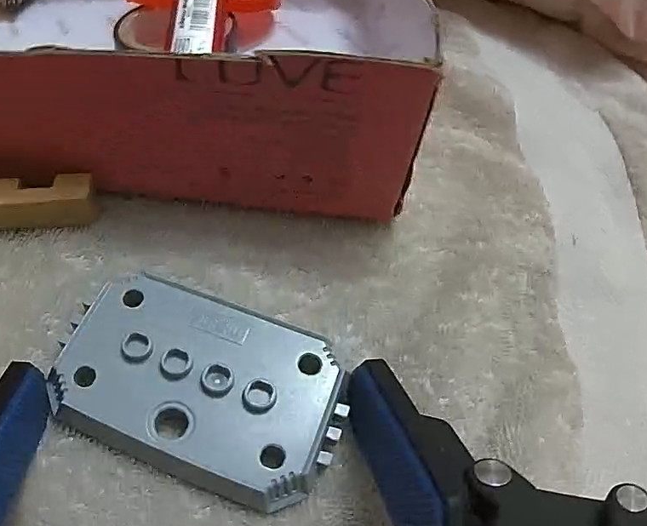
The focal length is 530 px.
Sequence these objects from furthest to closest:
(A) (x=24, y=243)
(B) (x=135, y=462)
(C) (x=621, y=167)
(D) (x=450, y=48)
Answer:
(D) (x=450, y=48), (C) (x=621, y=167), (A) (x=24, y=243), (B) (x=135, y=462)

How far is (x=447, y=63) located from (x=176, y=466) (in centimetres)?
19.5

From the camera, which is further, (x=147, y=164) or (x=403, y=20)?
(x=403, y=20)

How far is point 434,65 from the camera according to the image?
116 mm

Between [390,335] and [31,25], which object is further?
[31,25]

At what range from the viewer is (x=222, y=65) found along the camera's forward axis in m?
0.112

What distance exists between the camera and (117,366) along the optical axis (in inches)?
4.26

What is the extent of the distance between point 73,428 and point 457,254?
114mm

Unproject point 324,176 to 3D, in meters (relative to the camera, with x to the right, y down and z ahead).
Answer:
(0.001, -0.023, 0.141)

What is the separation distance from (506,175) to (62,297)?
148mm

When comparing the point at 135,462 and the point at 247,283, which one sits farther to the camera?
the point at 247,283

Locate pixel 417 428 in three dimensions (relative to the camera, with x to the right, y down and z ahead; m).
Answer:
(0.018, 0.030, 0.093)

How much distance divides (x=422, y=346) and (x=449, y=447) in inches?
1.79

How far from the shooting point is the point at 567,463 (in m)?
0.117

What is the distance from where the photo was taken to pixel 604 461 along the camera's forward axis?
0.392 feet

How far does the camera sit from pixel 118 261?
133mm

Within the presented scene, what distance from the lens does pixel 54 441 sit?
0.101 meters

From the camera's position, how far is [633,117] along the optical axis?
0.716ft

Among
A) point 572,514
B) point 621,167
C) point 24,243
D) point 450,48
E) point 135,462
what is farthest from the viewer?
point 450,48

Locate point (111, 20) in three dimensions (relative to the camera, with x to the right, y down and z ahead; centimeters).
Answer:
(-9.2, -11.1, 20.5)

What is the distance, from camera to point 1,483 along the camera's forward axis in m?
0.073

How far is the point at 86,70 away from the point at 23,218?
49 mm

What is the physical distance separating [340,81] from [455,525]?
0.095m
